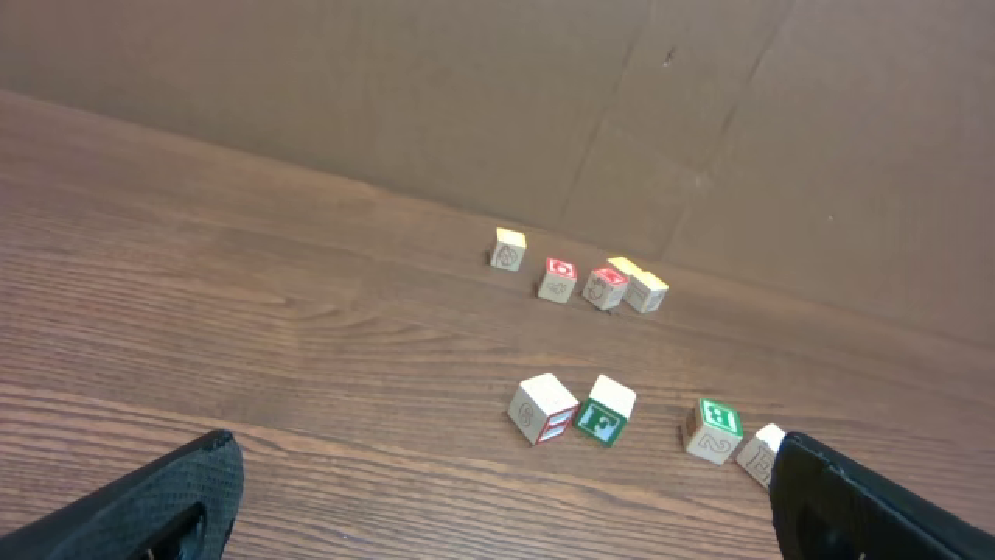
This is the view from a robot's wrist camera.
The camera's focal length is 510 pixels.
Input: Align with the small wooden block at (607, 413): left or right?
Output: Compared with the jaws, the small wooden block at (607, 413) is off to the right.
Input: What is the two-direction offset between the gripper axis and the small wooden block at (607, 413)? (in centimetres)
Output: The sideways and vertical offset from the gripper's axis to the small wooden block at (607, 413) is 7.2 centimetres right and 15.5 centimetres down.
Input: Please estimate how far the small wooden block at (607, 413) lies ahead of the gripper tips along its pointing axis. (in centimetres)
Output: Projected onto the approach axis, the distance from the fingertips to the small wooden block at (607, 413) comes to 19.3 centimetres.
